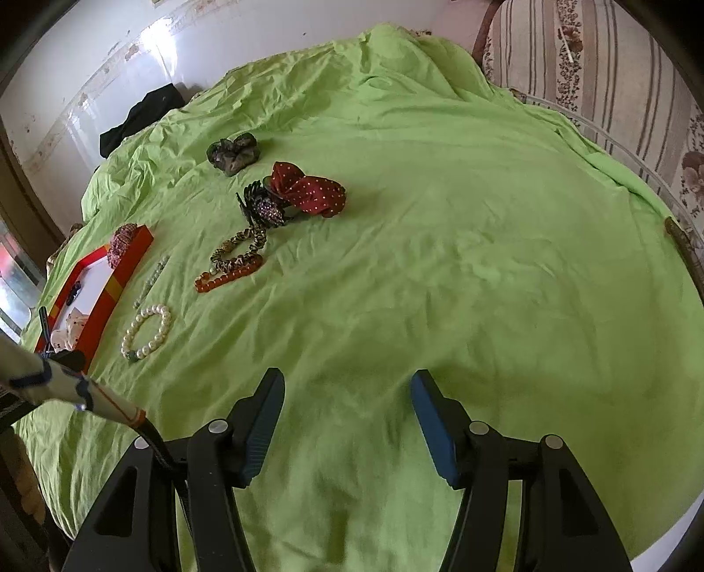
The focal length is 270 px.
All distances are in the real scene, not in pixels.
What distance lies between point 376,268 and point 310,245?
2.71 inches

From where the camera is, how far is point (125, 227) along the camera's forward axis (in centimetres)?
30.7

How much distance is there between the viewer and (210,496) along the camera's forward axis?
4.4 centimetres

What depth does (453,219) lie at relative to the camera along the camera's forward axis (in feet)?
0.655

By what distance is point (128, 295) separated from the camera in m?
0.263

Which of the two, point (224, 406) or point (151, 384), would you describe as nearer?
point (224, 406)

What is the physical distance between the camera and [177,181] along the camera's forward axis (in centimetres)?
47.7

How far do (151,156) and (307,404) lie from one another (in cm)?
67.8

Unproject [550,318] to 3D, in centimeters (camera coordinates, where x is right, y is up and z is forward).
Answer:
(11.9, -0.9, 12.6)

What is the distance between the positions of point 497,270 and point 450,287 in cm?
3.7

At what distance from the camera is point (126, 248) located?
0.284 m

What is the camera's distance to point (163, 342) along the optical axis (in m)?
0.200

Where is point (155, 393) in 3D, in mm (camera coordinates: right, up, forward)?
(-149, -70, 162)

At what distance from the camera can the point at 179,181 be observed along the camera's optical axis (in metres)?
0.455

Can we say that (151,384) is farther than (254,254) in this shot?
No

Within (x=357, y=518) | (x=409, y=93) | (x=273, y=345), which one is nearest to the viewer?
(x=357, y=518)

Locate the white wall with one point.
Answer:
(144, 57)

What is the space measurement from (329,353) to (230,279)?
12.9 cm
